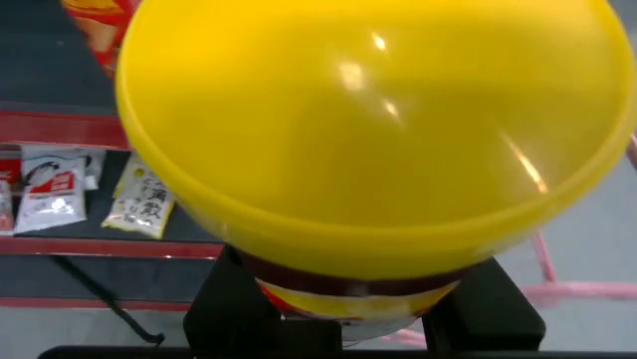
The image puts pixel column 555, row 313 at a depth of one hundred twenty-four centimetres.
The distance from the camera to pixel column 131, row 335 is one hundred three centimetres.
From the look of it, pixel column 25, row 239 is seventy-one centimetres from the camera.
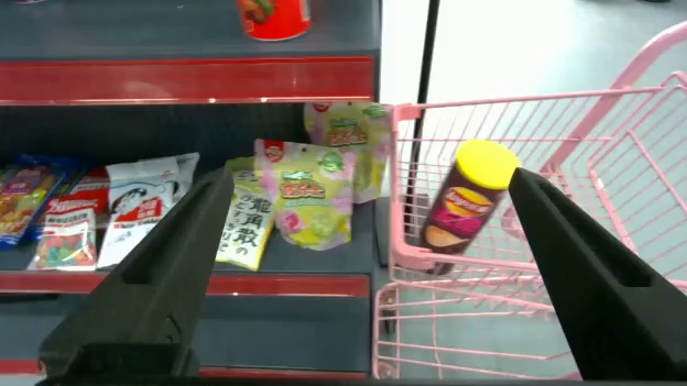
The image puts pixel column 138, row 121 at a depth of seventy-seven centimetres.
The distance from the camera to pixel column 304, row 134 is seventy-seven centimetres.
From the look of it, the maroon can at column 467, row 210 is forty-two centimetres from the camera.
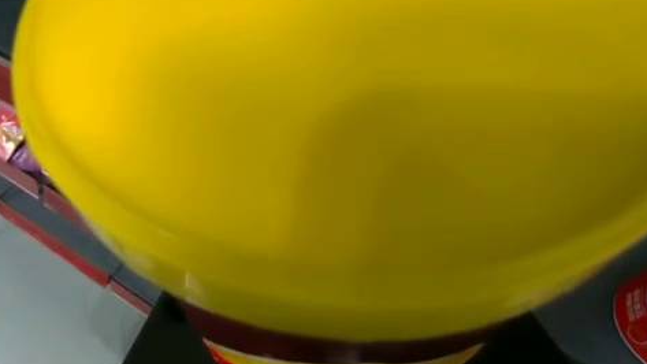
The image puts pixel column 18, row 274 at a depth of one hundred eighteen centimetres.
The distance from the camera to pixel column 108, row 279 is one hundred eleven centimetres.
From the look of it, pixel column 8, row 208 is one hundred twenty-one centimetres from the camera.
